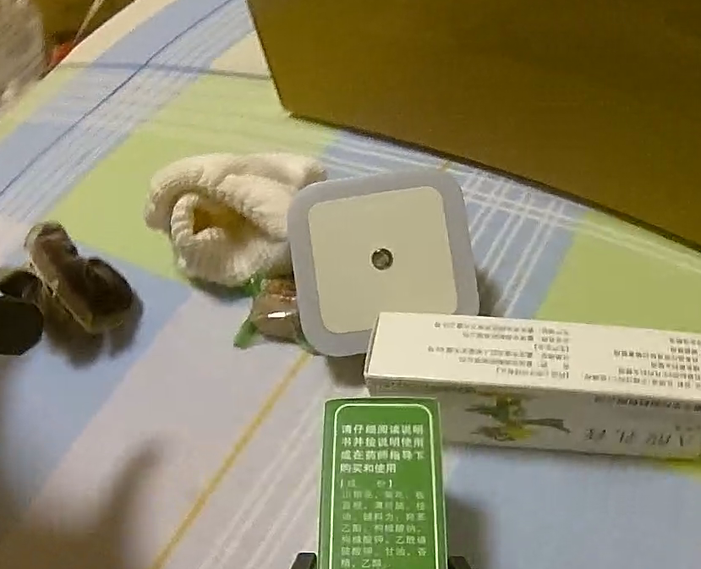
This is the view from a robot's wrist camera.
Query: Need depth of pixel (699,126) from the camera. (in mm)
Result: It's roughly 209 millimetres from the lens.
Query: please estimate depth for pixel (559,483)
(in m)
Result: It's roughly 0.196 metres from the lens.
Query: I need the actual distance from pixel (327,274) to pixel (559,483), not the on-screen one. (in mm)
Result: Around 109 millimetres.
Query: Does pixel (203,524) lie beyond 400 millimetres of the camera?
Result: no
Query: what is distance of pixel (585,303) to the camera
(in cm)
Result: About 24.5 centimetres from the camera.
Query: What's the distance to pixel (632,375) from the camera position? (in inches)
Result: I'd estimate 6.9 inches.
